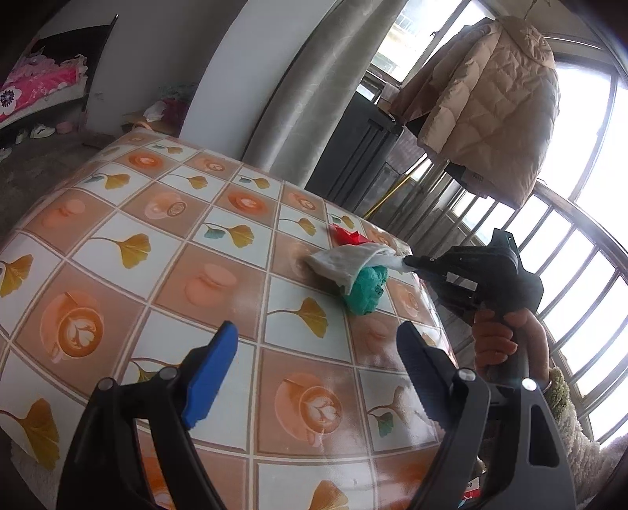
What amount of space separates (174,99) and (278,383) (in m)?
1.278

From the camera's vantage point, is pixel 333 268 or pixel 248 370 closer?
pixel 248 370

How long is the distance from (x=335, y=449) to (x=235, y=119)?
965 millimetres

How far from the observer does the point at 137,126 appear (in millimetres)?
686

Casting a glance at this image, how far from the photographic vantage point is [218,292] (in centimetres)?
21.5

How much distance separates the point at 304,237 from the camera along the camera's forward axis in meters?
0.375

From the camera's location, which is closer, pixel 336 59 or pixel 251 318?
pixel 251 318

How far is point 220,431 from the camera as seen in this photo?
0.122 metres

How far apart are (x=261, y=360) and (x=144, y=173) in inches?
12.52

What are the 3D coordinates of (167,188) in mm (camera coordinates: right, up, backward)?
(-210, 107, -287)

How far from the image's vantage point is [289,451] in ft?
0.431

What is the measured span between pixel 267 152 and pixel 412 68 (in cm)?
134.8

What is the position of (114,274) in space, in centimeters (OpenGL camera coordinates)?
(-17.5, -0.9, -15.8)

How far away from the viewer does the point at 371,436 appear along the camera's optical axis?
0.167m

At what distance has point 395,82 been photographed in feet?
3.959

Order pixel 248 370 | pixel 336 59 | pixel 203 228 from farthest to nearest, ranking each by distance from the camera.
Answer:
pixel 336 59 → pixel 203 228 → pixel 248 370

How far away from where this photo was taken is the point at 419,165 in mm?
1329

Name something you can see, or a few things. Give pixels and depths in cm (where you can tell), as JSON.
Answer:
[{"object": "tabletop", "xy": [220, 275], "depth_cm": 23.2}, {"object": "teal crumpled wad", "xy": [367, 290], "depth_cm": 27.1}, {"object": "fuzzy sleeve", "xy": [569, 416]}, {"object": "white crumpled tissue", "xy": [349, 263], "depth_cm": 28.7}, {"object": "red wrapper", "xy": [347, 235], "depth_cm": 42.7}]
